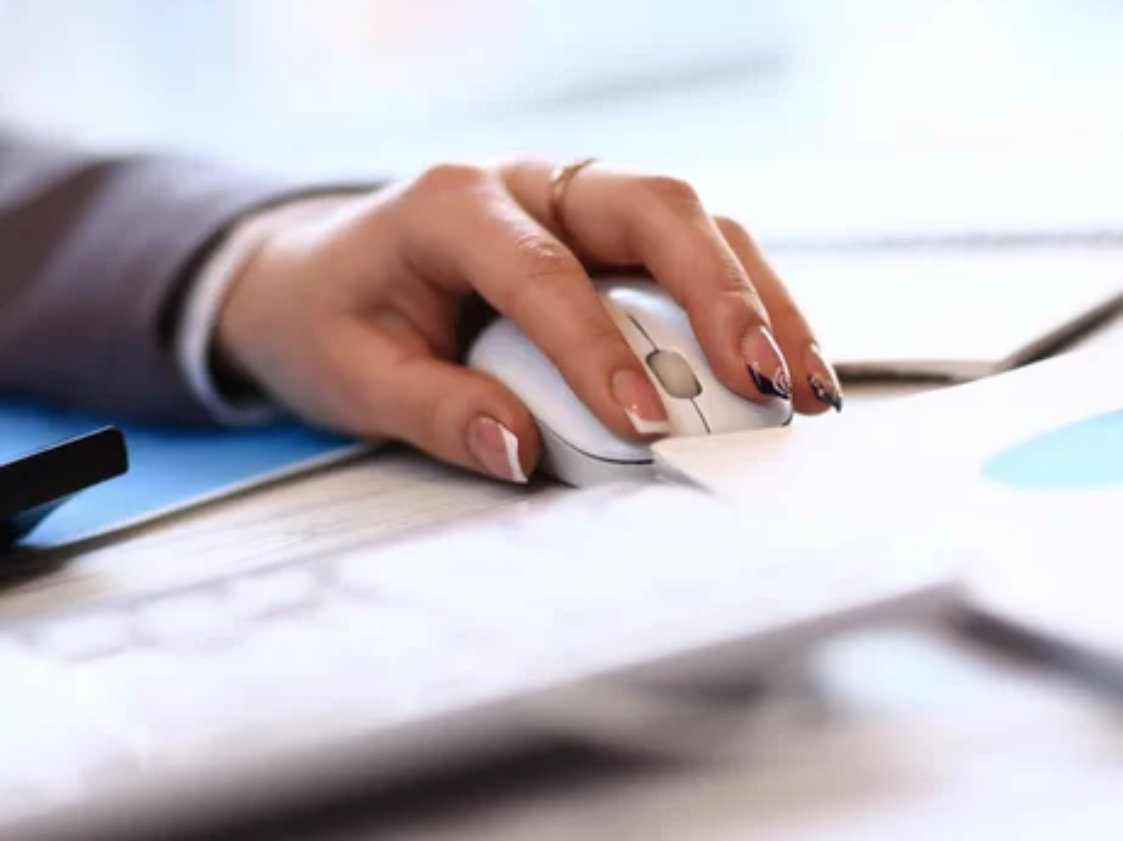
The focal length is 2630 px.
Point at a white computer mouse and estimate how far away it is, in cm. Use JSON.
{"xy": [664, 368], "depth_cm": 73.2}
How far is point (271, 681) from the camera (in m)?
0.570
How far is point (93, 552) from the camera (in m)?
0.728
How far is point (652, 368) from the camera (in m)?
0.732
